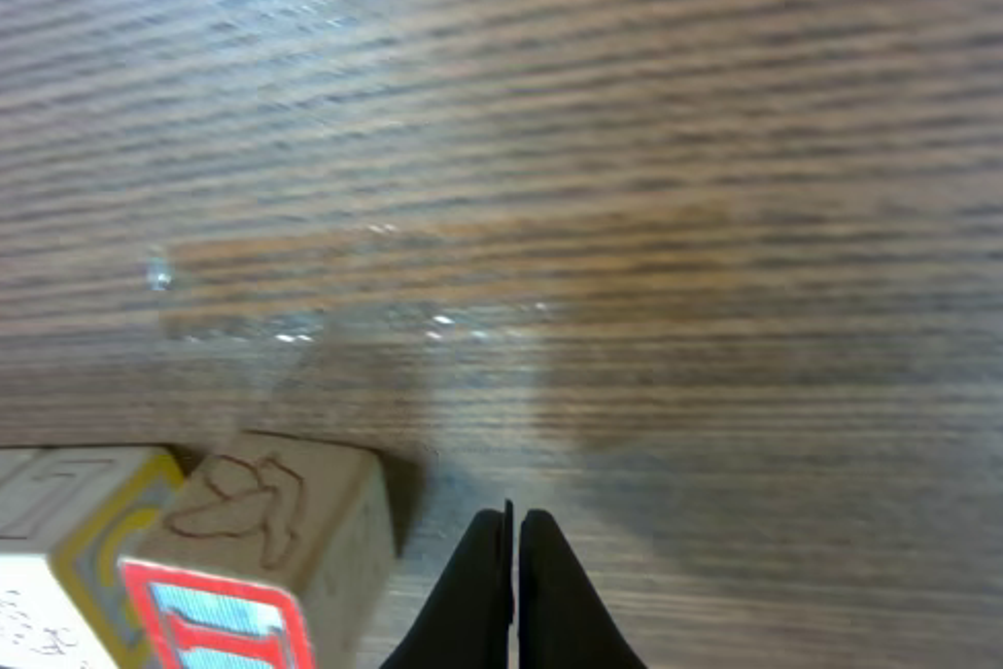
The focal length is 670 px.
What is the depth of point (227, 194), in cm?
9.8
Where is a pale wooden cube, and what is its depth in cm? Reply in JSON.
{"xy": [258, 569], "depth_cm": 9.2}
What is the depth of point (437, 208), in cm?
9.1
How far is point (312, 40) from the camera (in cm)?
8.5
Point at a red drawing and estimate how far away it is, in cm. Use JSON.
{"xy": [258, 486], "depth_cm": 10.7}
